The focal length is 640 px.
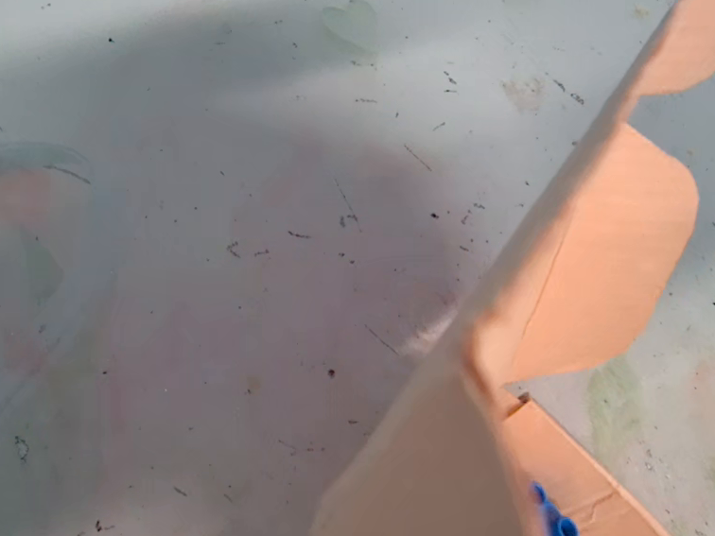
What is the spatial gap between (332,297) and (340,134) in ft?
0.271

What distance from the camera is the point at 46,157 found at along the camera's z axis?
0.838ft

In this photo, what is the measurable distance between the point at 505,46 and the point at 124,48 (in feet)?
0.707

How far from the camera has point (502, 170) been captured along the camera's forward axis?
34.3 centimetres

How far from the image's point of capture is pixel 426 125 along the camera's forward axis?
33.8 cm

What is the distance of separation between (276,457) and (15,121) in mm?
169

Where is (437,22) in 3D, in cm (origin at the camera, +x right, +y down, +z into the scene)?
(4.2, -12.7, 37.5)

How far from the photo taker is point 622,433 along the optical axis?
0.978ft

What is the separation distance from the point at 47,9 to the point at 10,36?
2.2 cm

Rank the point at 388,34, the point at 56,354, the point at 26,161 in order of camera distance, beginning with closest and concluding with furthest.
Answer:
1. the point at 56,354
2. the point at 26,161
3. the point at 388,34

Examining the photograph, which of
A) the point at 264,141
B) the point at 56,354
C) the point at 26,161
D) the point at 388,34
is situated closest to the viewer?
the point at 56,354

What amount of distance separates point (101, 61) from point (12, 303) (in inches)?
4.57

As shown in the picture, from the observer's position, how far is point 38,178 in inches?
9.86

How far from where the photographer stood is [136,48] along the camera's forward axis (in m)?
0.294

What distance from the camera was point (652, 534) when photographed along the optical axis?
235 millimetres

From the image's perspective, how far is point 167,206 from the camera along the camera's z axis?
26.5 cm

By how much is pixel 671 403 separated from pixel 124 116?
11.16 inches

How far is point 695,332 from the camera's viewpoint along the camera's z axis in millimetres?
341

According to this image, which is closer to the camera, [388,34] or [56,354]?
[56,354]

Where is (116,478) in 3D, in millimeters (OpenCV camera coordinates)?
(-85, 70, 213)

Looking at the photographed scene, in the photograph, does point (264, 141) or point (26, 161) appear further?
point (264, 141)

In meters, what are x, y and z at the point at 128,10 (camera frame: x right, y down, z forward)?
(-0.111, -0.113, 0.302)
